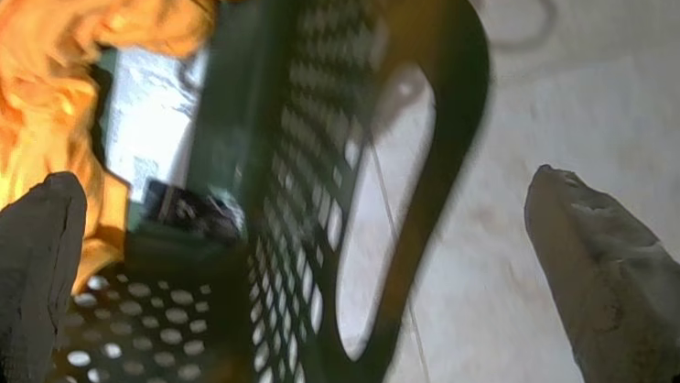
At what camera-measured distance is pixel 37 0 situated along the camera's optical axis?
0.439 metres

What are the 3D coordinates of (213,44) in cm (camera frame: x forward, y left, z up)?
(51.3, 11.1, 12.8)

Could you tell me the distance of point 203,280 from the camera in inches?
19.81

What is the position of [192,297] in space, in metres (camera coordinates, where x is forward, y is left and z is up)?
(0.478, 0.122, -0.087)

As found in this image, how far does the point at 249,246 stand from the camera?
0.529 m

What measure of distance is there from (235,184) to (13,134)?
7.53 inches

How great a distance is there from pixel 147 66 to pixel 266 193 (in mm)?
152

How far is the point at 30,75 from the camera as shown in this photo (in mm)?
447

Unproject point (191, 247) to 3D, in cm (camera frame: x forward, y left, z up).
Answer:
(53.4, 13.7, -5.2)

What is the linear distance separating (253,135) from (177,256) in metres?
0.131

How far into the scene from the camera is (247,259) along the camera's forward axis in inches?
20.42

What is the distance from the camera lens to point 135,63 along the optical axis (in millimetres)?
502

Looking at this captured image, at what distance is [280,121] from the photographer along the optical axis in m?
0.495

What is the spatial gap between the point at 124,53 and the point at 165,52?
36mm

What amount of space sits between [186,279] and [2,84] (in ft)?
0.718

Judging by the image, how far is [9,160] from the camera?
17.58 inches

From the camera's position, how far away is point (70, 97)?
46.8 centimetres
